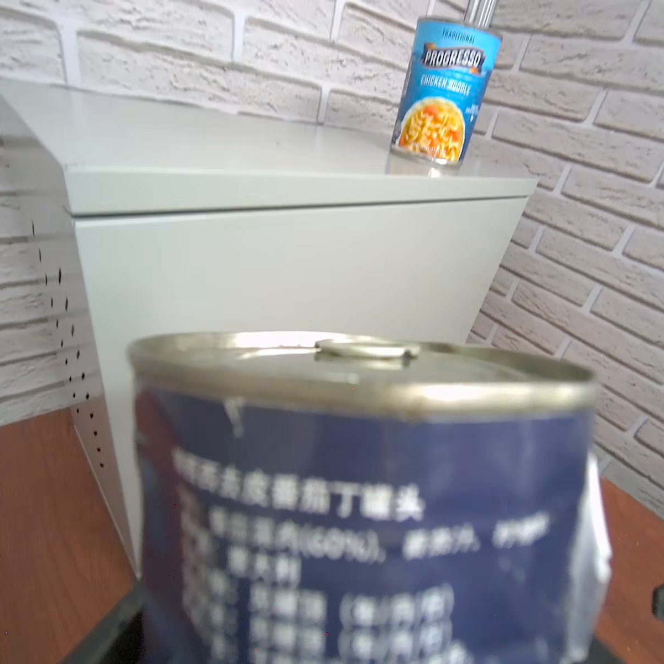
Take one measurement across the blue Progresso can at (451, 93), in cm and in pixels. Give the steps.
Actual size ≈ 8.0 cm
Edges: (405, 81), (481, 101)
Size in the image = √((481 - 405)² + (101 - 81)²) = 79 px
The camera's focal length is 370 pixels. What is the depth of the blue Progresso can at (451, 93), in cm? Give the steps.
Distance = focal length × actual size / size in the image = 370 × 8.0 / 79 = 37.5 cm
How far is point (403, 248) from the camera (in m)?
0.367
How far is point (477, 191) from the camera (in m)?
0.407
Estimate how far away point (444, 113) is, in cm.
37.5
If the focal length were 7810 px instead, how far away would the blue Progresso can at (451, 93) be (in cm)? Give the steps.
Distance = focal length × actual size / size in the image = 7810 × 8.0 / 79 = 790.9 cm
